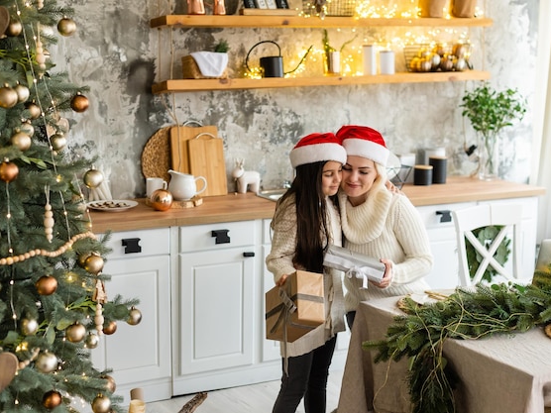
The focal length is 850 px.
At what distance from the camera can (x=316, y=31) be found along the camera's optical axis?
4.63 m

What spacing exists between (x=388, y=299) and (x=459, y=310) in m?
0.35

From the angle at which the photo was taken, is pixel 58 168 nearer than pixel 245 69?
Yes

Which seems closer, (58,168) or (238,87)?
(58,168)

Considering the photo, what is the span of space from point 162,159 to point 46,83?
204cm

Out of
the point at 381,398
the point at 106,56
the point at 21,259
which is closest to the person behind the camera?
the point at 21,259

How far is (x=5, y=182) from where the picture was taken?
2.20 metres

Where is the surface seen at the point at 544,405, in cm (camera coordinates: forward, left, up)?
(242, -77, -57)

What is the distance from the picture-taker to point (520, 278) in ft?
12.3

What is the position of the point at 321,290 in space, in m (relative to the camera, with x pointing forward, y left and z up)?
(2.69, -0.15, -0.27)

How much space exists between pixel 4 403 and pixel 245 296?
1.93 m

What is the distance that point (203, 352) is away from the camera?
405 centimetres

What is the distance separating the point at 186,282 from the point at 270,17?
1.40 metres

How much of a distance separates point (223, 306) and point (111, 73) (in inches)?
50.5

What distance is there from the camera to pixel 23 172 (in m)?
2.21

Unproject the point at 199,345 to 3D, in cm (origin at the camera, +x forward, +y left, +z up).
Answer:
(403, 36, -66)

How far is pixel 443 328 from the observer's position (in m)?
2.59

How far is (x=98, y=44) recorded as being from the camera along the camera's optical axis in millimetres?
4192

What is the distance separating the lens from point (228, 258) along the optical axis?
4.02 metres

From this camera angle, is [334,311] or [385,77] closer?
[334,311]

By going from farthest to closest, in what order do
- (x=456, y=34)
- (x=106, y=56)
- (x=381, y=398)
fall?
(x=456, y=34)
(x=106, y=56)
(x=381, y=398)

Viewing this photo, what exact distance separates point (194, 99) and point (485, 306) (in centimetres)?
220

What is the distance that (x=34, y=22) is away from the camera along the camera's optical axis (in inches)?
89.8
